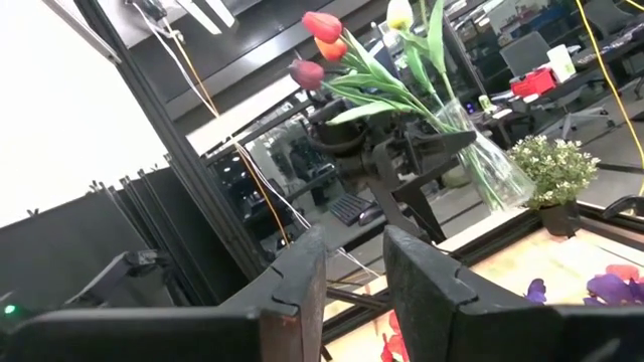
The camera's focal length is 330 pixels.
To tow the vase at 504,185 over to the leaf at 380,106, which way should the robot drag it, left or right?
left

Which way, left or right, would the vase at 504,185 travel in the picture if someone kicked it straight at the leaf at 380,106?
left

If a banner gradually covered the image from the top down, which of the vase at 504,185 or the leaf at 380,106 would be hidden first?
the leaf

